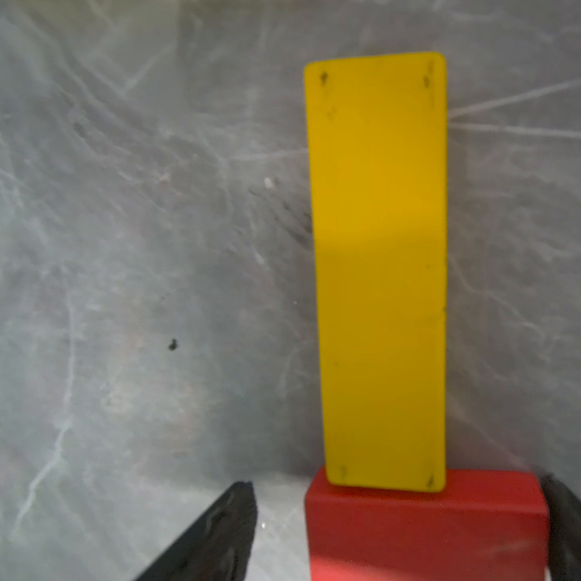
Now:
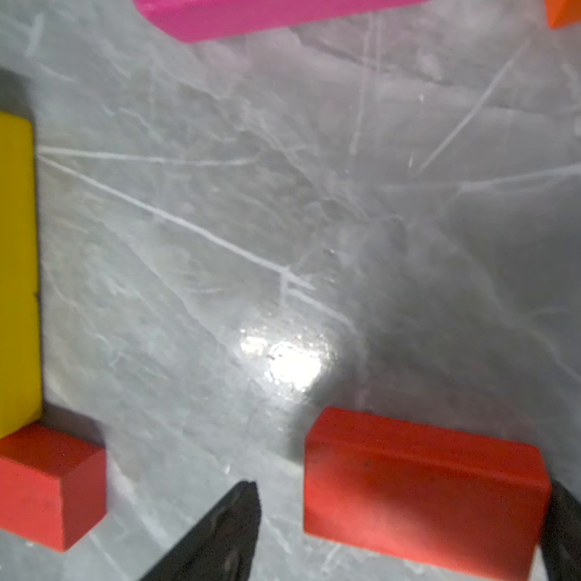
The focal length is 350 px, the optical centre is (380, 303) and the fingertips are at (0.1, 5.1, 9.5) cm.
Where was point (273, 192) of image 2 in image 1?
out of view
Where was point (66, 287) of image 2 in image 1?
[479, 275]
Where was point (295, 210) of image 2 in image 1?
out of view
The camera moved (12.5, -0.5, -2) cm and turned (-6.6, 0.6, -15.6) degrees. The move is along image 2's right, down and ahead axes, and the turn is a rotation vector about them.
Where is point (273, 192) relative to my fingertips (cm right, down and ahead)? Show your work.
Same point in image 1: out of view, so can't triangulate
Depth ≈ 9.1 cm
Right of the camera ≈ -2.8 cm
Down from the camera ≈ -2.7 cm
Offset = (right, down, depth) - fingertips = (-2.8, -2.7, 9.1) - (0.1, 5.1, 9.5) = (-2.9, -7.8, -0.4) cm
Between the fingers? no
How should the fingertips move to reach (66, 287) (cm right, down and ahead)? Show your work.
Same point in image 1: (479, 275)
Lens distortion: small
With the camera's turn undone = (479, 275) rotated by (6.6, -0.6, 15.6) degrees = (486, 262)
Parallax in x = 486 - 66 = 420 px
Pixels from centre = 486 - 380 = 106 px
Depth = (focal length · move right - pixels from centre · move ahead) / parallax = (350 · 12.5 - 106 · (-2)) / 420 = (4375 - (-212)) / 420 = 4587 / 420 = 10.9 cm
Right of the camera = (x - centre x) · depth / focal length = (66 - 380) · 10.9 / 350 = -9.8 cm
Down from the camera = (y - centre y) · depth / focal length = (287 - 303) · 10.9 / 350 = -0.5 cm
Offset = (right, down, depth) - fingertips = (-9.8, -0.5, 10.9) - (0.1, 5.1, 9.5) = (-9.9, -5.6, 1.4) cm
Between the fingers? no
